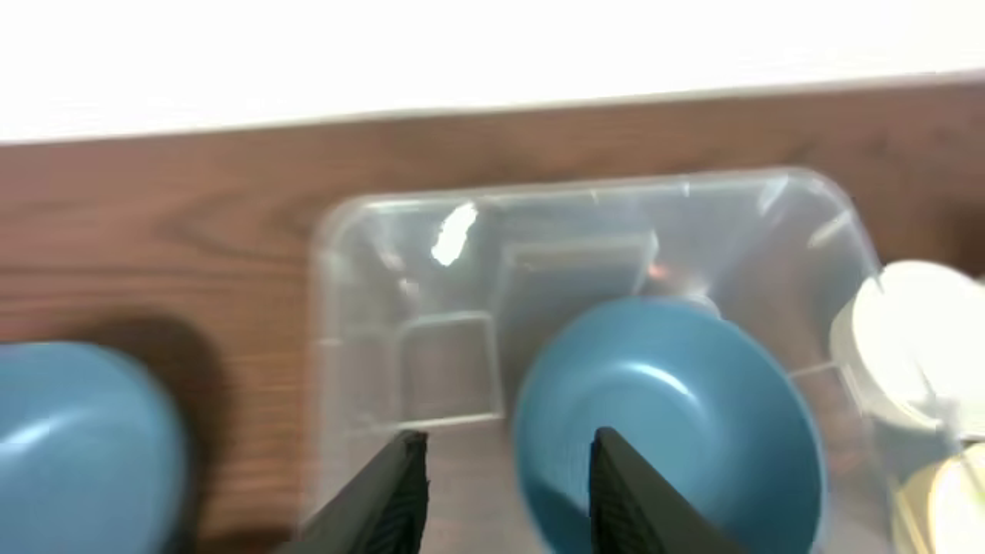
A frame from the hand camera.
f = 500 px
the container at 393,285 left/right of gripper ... left
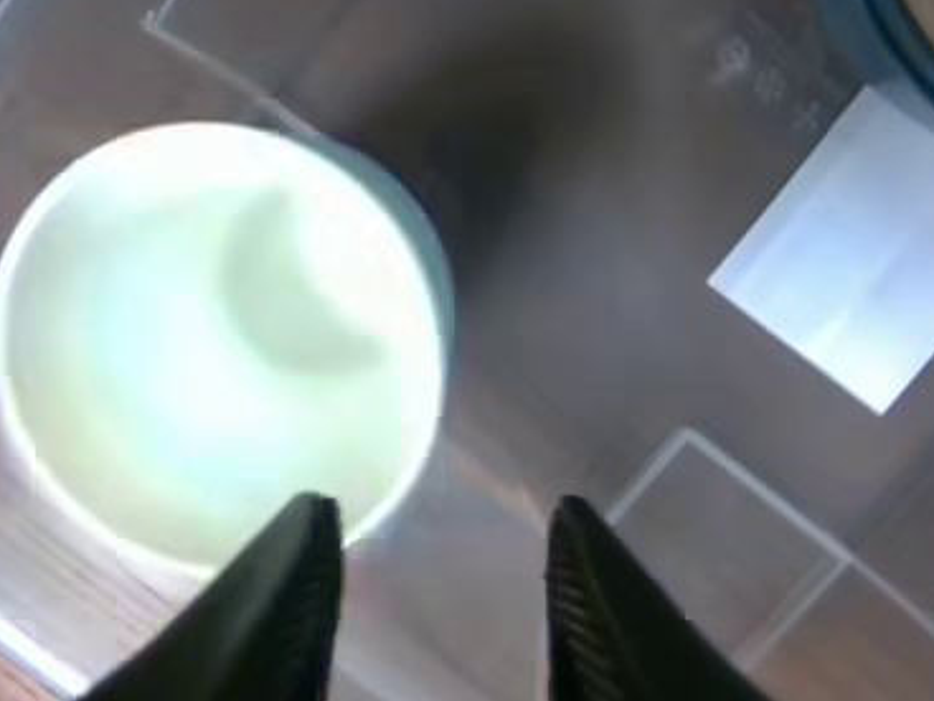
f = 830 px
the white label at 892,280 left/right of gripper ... right
